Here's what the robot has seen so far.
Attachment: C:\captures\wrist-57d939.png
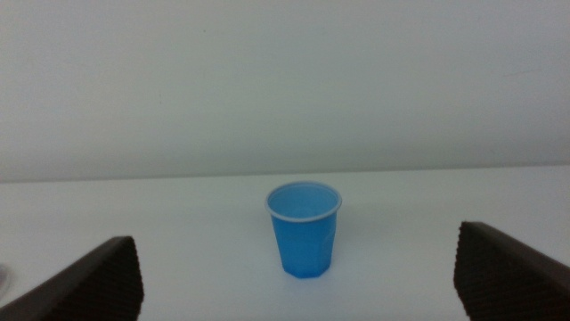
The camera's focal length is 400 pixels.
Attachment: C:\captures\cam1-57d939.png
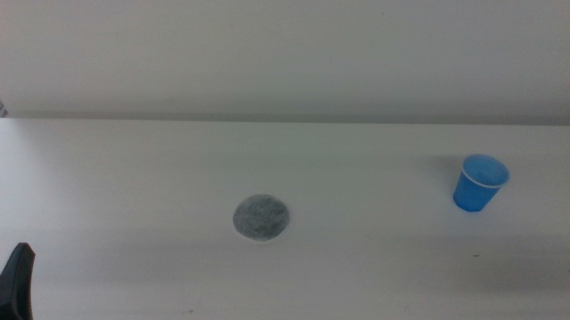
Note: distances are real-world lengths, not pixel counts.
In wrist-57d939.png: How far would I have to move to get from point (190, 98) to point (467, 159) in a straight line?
That's roughly 44.2 cm.
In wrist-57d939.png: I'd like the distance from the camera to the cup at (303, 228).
That's 34.3 cm.
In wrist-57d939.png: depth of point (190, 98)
I'd estimate 61.7 cm.
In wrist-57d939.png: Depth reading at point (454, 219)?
46.2 cm, roughly.
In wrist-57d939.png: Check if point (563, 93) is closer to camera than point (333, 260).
nope
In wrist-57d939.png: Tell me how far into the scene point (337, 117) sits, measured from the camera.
Close to 61.8 cm.
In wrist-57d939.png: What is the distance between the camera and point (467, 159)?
About 63.8 cm from the camera.
